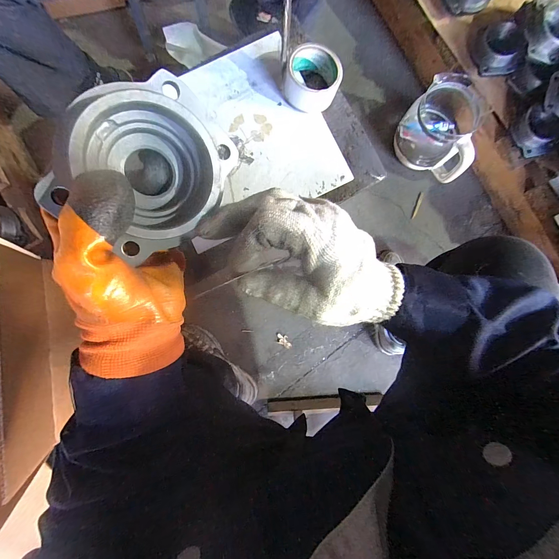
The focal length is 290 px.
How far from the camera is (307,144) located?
0.511m

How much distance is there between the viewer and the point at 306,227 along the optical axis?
0.175 meters

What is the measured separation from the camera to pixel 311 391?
30.60 inches

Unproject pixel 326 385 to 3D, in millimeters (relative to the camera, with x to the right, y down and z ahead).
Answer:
(130, 290, 783)

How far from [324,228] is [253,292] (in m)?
0.065

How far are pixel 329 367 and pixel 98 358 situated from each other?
680 mm

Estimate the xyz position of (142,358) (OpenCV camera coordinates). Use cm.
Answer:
(-9.3, 5.4, 19.4)

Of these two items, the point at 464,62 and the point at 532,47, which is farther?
the point at 464,62

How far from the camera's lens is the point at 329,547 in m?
0.136

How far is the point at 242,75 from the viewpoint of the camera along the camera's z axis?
1.693 feet

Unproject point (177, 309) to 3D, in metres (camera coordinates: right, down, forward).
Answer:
(-0.077, 0.022, 0.215)

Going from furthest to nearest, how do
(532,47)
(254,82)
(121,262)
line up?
(532,47)
(254,82)
(121,262)

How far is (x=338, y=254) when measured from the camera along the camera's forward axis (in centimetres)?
18.0

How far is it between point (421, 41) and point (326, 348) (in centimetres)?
87.5

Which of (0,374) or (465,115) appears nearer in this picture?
(0,374)

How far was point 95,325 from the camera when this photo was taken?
17.7 centimetres

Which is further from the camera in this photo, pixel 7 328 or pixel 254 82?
pixel 254 82

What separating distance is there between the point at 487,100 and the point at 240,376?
0.922 metres

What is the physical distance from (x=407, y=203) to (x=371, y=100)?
31.6cm

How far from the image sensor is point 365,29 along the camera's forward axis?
849 millimetres

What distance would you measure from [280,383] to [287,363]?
0.185 ft

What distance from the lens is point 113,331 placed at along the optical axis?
0.592ft

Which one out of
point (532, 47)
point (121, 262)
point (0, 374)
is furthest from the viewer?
point (532, 47)
